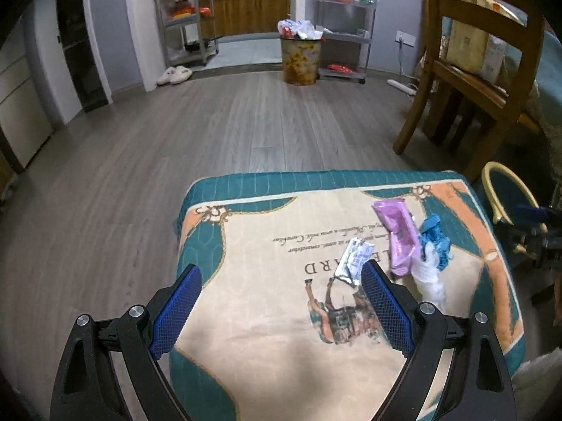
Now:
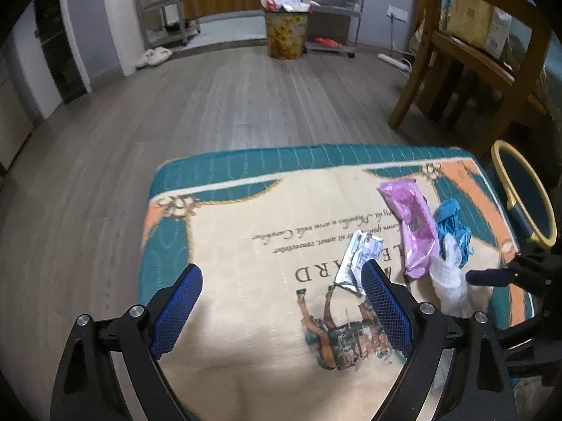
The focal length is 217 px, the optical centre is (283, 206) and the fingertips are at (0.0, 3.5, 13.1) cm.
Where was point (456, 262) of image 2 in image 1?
[434, 263]
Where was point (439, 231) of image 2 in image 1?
[422, 239]
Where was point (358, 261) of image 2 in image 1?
[353, 260]
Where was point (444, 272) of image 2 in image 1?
[423, 270]
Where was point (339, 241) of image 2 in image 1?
[339, 245]
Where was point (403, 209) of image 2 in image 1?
[391, 222]
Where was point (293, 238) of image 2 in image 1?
[303, 241]
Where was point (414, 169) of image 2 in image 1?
[405, 190]
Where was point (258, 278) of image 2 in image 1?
[276, 270]
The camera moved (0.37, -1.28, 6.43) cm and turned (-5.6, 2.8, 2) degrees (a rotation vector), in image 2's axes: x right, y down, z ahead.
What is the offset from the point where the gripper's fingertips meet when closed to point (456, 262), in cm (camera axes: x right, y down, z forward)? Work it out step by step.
Match in image 1: (434, 263)
Lens distortion: too large to triangulate
Depth by eye ≈ 15.1 cm
Right of the camera ≈ 16.3 cm
Down from the camera ≈ 5.2 cm
Offset = (right, down, depth) − fingertips = (16.3, 5.2, 15.1) − (0.0, 3.5, 13.1) = (16.3, 1.7, 2.0) cm
Is that point where the fingertips would close? no
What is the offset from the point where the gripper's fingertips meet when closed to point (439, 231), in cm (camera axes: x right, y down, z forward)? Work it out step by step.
Match in image 1: (422, 239)
Lens distortion: too large to triangulate
Depth by eye ≈ 19.0 cm
Right of the camera ≈ 17.0 cm
Down from the camera ≈ 2.7 cm
Offset = (right, down, depth) − fingertips = (17.0, 2.7, 19.0) − (0.0, 3.5, 13.1) = (17.0, -0.8, 5.9) cm
Is that point where the fingertips would close? no
